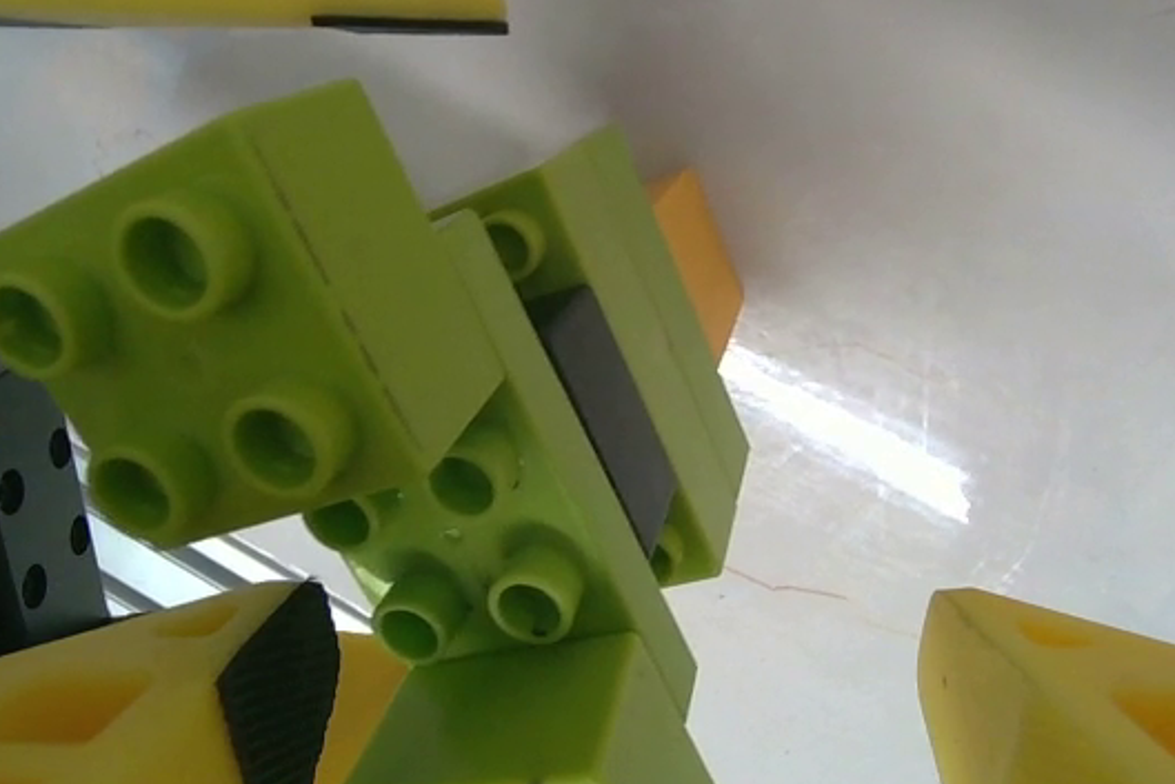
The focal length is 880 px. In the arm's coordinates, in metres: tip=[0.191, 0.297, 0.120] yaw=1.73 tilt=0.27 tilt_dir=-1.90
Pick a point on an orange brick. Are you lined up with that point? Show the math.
Orange brick: at (696, 256)
Spot straight below the gripper: (623, 623)
Gap right in the image ≈ -0.007 m (as if seen from straight overhead; perspective puts the point's pixel right of the landing spot)
Gap up in the image ≈ 0.016 m
Image right, in the arm's axes = (cos(yaw), sin(yaw)) = (cos(1.73), sin(1.73)) = (-0.159, 0.987)
Image up, in the arm's axes = (-sin(yaw), cos(yaw)) = (-0.987, -0.159)
Move = gap right × image right + gap up × image up = -0.007 × (-0.159, 0.987) + 0.016 × (-0.987, -0.159) = (-0.015, -0.009) m
New position = tip + move = (0.191, 0.297) + (-0.015, -0.009) = (0.176, 0.288) m
Length of the move = √((-0.015)² + (-0.009)²) = 0.017 m
Lined up (within 0.02 m)? 0.017 < 0.02, so yes
